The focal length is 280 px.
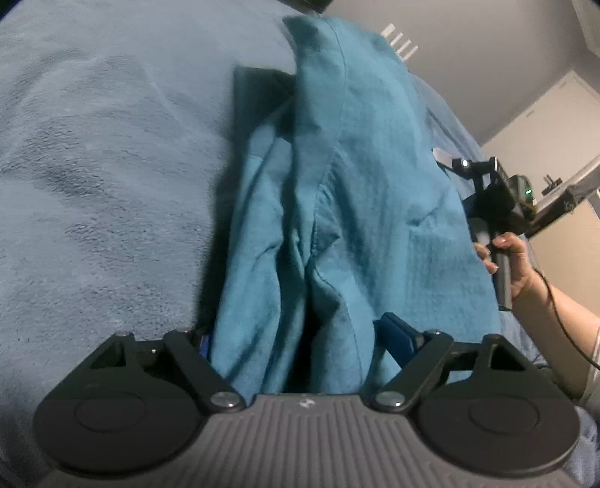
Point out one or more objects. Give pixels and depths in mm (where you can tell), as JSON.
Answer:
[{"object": "light blue blanket-covered bed", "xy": [98, 180], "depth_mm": 125}, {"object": "large teal garment", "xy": [360, 195]}]

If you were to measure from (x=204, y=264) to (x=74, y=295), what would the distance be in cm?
7.5

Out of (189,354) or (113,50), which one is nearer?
(189,354)

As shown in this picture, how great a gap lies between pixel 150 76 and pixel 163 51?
0.177 feet

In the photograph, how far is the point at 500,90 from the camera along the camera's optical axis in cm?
162.3

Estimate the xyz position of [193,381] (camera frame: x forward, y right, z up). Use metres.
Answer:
(0.067, -0.031, -0.035)

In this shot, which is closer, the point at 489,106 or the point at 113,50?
the point at 113,50

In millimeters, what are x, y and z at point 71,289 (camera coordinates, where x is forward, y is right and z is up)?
(102, -117, -18)

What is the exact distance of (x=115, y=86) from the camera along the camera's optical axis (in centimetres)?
15.1

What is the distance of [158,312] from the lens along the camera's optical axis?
11.8 cm

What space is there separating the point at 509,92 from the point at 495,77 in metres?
0.245

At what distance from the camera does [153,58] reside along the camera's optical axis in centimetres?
18.5

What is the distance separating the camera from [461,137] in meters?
0.760

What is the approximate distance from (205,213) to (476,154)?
3.066 ft

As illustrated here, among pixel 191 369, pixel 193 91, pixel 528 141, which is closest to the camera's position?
pixel 191 369

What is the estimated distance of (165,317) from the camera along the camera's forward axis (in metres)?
0.119

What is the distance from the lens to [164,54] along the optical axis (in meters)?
0.195

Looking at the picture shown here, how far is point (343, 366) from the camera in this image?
0.116 meters
